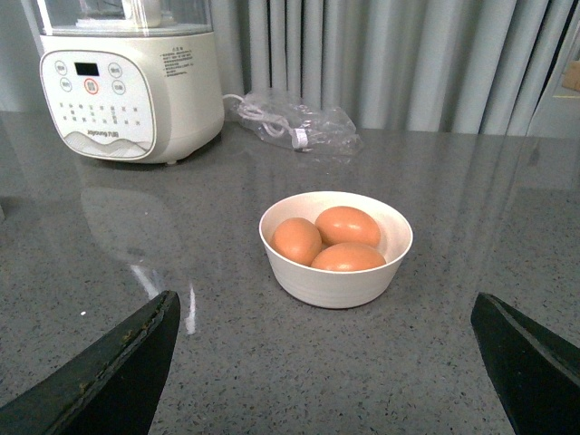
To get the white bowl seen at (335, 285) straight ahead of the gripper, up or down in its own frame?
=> down
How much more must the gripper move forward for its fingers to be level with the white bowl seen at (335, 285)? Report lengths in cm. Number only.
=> 11.6
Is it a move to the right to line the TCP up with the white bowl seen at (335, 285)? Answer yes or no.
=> Yes.
